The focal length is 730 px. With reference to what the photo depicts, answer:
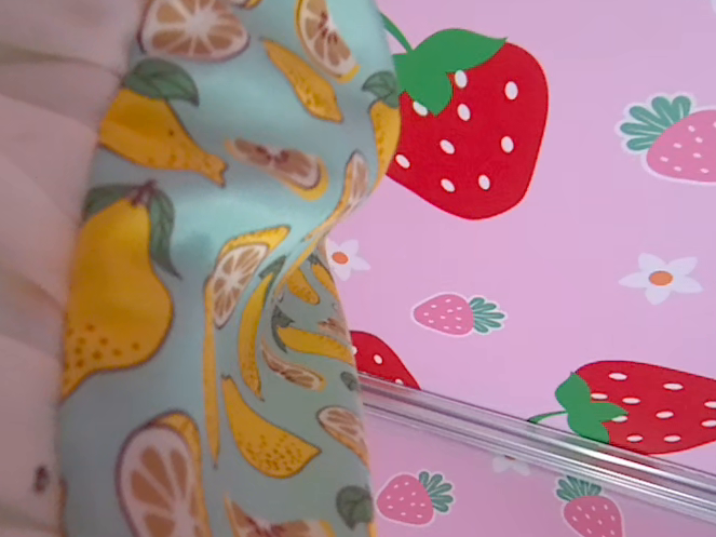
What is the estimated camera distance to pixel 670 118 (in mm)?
645

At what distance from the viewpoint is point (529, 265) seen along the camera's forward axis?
0.783m

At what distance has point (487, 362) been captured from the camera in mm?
901

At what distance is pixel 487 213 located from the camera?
74.8 centimetres

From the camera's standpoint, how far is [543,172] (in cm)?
70.5

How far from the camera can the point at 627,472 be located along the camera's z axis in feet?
3.121

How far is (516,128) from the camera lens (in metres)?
0.678

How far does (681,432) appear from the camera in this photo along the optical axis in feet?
2.972
